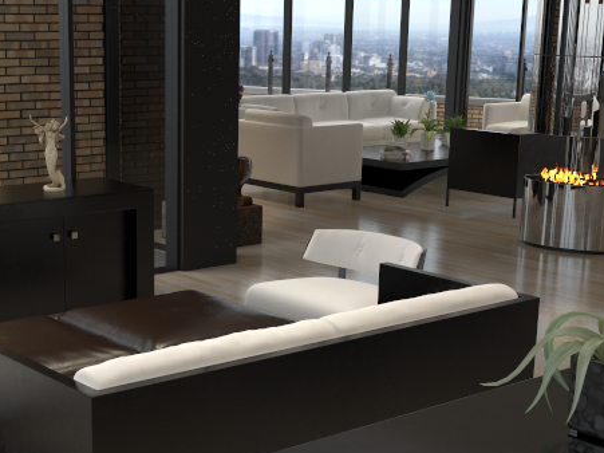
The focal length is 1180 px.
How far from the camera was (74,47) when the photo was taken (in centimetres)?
760

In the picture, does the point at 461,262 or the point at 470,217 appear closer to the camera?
the point at 461,262

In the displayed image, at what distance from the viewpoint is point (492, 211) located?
11253 millimetres

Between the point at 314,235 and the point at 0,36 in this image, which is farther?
the point at 0,36

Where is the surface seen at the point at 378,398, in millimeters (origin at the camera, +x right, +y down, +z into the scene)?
(263, 595, 4081)

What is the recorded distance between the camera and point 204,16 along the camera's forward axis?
815 cm

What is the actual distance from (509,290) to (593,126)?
4.84 m

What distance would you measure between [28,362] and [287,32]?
10800 mm

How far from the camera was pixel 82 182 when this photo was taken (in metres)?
7.39

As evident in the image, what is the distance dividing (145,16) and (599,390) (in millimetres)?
6260

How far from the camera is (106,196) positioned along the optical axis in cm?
700

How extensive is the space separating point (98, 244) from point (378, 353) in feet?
11.2

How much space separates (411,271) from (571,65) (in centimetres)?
460

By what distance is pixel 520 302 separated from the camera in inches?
179

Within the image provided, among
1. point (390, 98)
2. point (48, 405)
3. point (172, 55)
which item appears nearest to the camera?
point (48, 405)

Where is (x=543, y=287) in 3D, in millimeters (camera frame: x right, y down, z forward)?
(1626, 420, 8149)

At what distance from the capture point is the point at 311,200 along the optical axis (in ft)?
38.2

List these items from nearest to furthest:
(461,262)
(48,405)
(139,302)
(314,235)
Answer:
(48,405)
(139,302)
(314,235)
(461,262)

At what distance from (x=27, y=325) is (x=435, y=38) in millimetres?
11499

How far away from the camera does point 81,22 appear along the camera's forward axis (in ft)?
25.0

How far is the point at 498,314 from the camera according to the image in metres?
4.46

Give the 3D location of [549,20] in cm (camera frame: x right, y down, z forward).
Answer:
(186, -154, 925)

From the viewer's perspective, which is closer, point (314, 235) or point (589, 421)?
point (589, 421)
